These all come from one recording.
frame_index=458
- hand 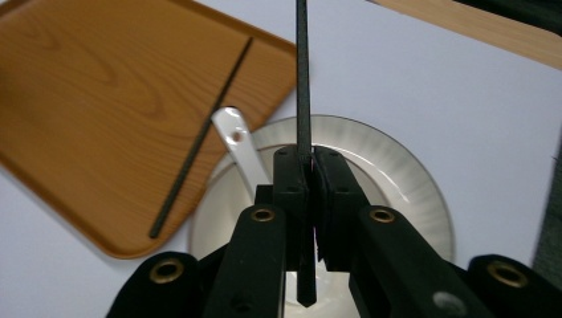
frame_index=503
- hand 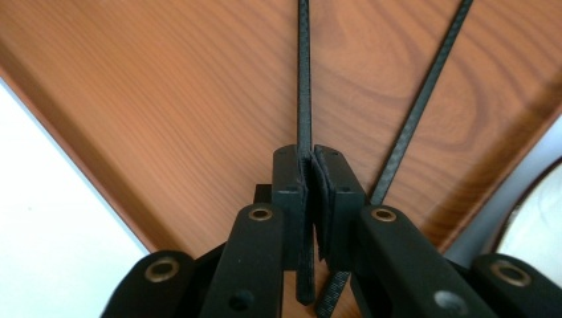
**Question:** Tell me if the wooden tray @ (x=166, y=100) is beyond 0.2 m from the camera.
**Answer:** No.

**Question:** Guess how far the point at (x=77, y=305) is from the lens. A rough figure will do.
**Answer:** 0.11 m.

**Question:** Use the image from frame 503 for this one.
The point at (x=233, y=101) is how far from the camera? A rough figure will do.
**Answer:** 0.13 m.

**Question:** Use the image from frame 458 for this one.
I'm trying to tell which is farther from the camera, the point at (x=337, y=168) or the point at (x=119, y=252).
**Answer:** The point at (x=119, y=252).

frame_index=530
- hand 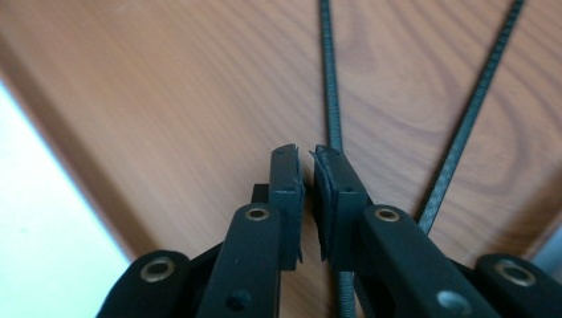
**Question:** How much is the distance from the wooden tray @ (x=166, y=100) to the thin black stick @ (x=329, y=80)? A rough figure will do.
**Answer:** 0.07 m.

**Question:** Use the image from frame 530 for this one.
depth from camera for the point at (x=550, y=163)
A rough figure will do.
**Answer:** 0.12 m.

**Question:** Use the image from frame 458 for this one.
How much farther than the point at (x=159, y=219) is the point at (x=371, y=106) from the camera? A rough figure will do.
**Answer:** 0.05 m.

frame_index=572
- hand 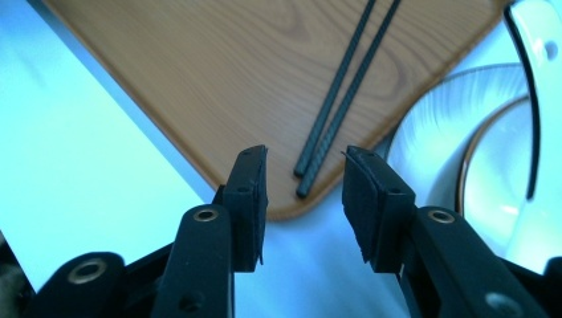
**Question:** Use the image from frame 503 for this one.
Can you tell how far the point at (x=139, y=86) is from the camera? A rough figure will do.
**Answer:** 0.13 m.

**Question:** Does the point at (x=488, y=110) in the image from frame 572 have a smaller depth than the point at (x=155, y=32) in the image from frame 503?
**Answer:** No.

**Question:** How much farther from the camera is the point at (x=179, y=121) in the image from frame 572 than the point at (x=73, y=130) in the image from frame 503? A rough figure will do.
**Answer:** 0.05 m.

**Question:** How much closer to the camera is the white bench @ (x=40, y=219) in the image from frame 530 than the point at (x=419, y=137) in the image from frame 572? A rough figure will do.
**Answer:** 0.05 m.

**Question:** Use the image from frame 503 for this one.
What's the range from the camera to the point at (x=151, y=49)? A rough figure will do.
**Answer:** 0.13 m.

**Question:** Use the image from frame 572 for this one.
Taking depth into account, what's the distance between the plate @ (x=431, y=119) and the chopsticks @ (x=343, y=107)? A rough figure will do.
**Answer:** 0.05 m.

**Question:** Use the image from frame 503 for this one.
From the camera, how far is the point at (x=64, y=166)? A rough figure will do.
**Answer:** 0.12 m.

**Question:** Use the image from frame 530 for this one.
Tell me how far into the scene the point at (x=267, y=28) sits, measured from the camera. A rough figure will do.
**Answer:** 0.13 m.

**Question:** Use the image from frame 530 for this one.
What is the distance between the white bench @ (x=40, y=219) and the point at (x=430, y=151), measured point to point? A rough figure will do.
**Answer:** 0.16 m.

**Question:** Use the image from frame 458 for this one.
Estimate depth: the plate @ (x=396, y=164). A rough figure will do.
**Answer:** 0.23 m.

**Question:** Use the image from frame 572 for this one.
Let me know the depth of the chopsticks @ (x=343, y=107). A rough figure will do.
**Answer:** 0.18 m.

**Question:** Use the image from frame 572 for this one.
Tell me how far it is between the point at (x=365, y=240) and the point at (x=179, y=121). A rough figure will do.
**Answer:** 0.14 m.

